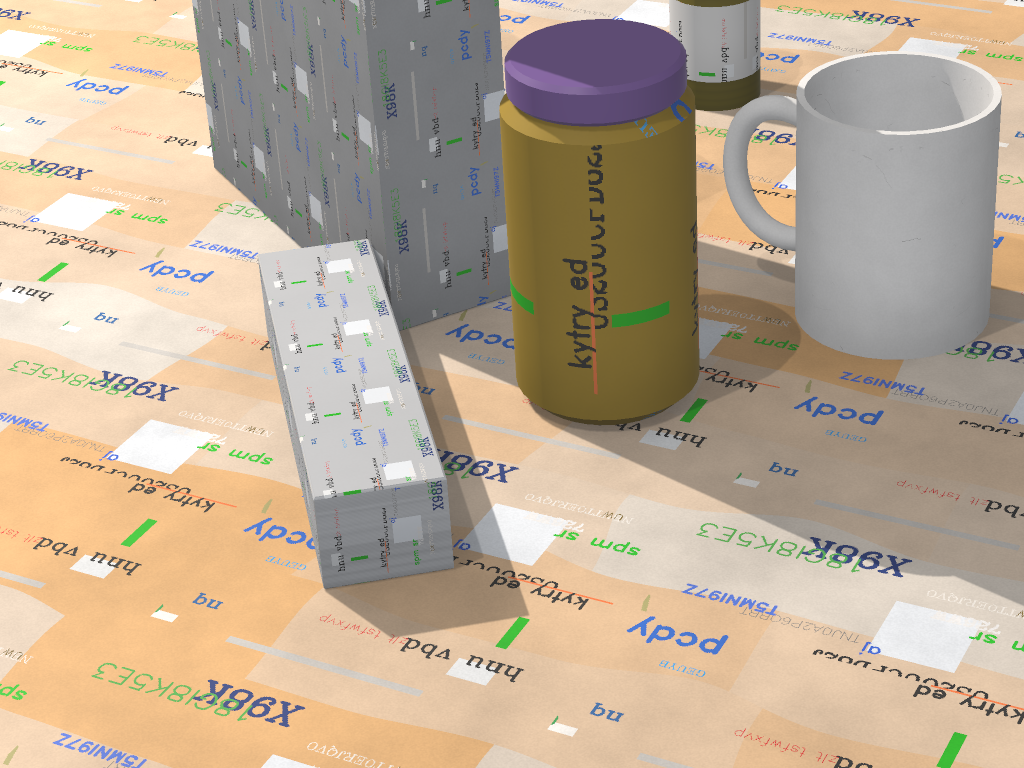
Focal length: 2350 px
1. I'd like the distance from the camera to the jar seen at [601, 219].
~842 millimetres
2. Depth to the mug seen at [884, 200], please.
~888 millimetres
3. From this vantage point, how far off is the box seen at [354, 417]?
~836 millimetres
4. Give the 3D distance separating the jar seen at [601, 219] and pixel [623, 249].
~15 millimetres
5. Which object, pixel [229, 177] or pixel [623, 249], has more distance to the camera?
pixel [229, 177]
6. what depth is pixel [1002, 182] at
~1049 millimetres
